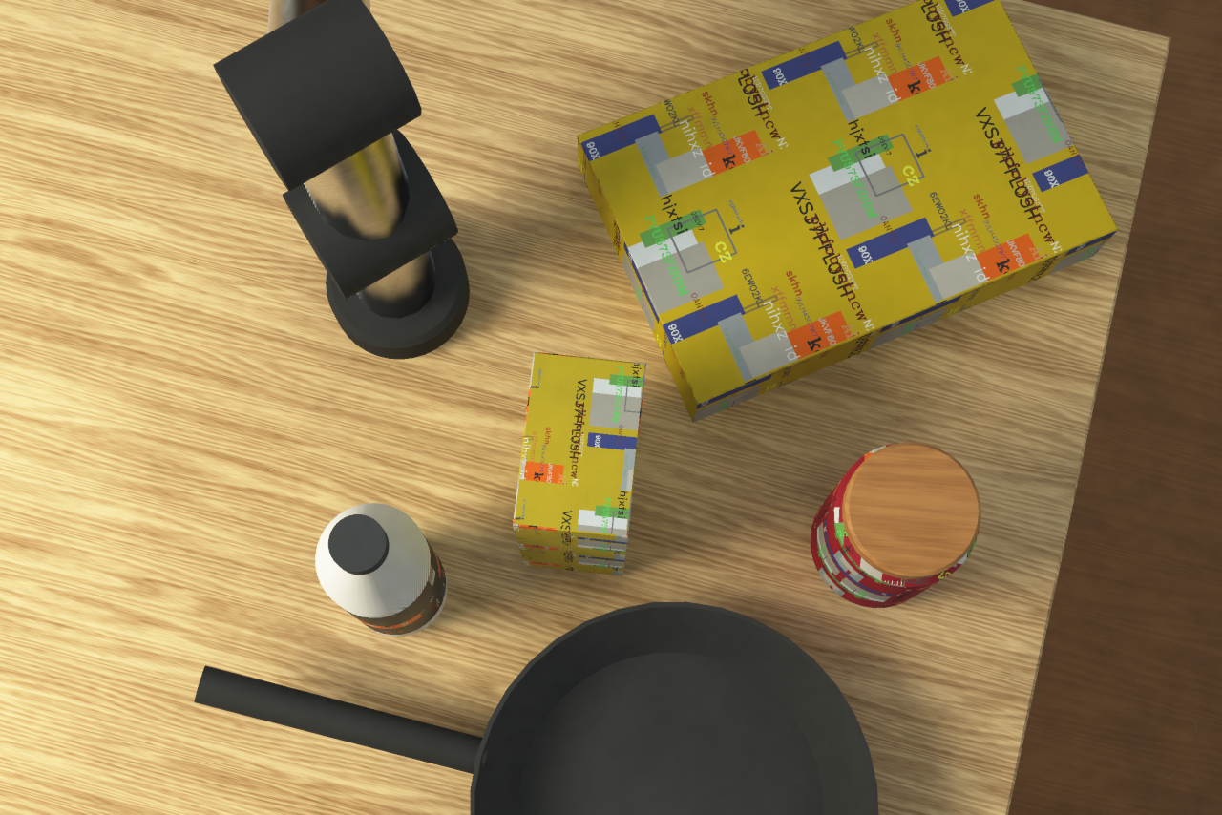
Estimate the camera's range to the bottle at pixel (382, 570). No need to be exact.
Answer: approx. 902 mm
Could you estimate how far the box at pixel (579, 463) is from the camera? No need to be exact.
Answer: approx. 919 mm
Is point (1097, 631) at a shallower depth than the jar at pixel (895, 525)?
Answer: nope
